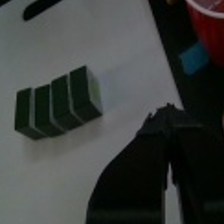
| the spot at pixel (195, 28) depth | 0.281 metres |
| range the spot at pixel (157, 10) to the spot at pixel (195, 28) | 0.105 metres |
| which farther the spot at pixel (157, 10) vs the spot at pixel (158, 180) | The spot at pixel (157, 10) |
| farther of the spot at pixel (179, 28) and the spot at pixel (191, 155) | The spot at pixel (179, 28) |
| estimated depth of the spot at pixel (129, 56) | 0.368 metres |
